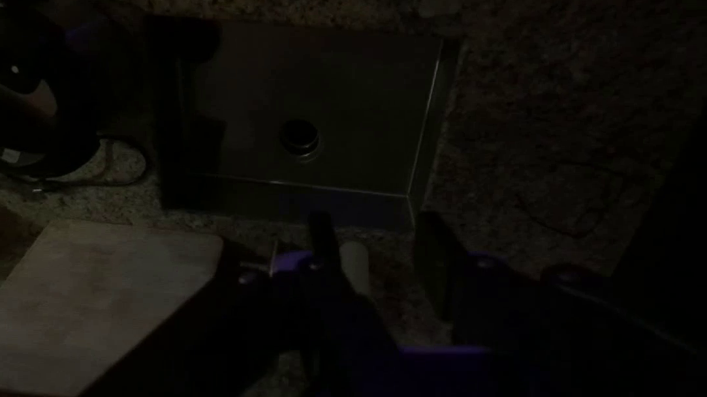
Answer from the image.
1. 49 mm wide hole, the round dark drain pass or not
True or false?
false
2. Could you work out the distance between the round dark drain @ (299,132) and the board @ (104,278)? Tell me briefly.
The distance separating the round dark drain @ (299,132) and the board @ (104,278) is roughly 492 mm.
